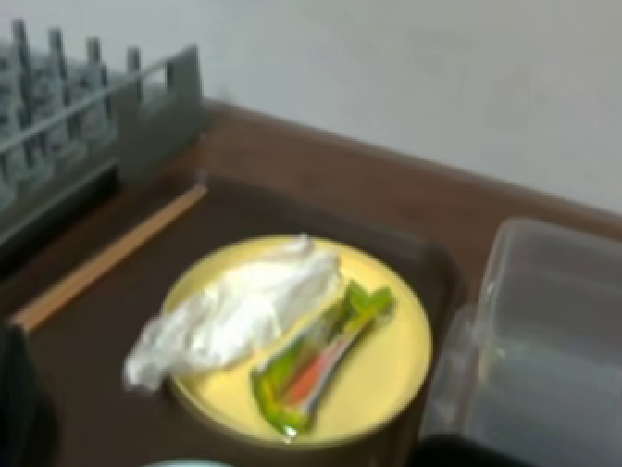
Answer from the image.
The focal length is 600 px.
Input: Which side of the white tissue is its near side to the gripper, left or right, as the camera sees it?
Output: Right.
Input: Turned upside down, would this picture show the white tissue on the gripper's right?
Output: Yes.
